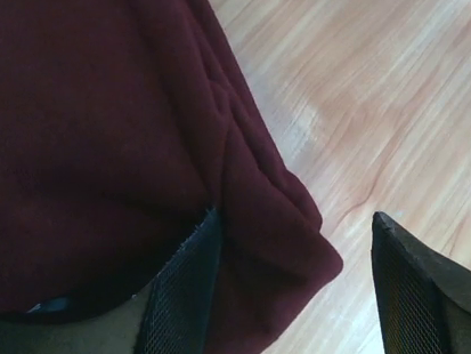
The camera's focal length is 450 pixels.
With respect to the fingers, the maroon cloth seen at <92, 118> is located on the left.
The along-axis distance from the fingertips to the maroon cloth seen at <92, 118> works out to 1.1 centimeters.
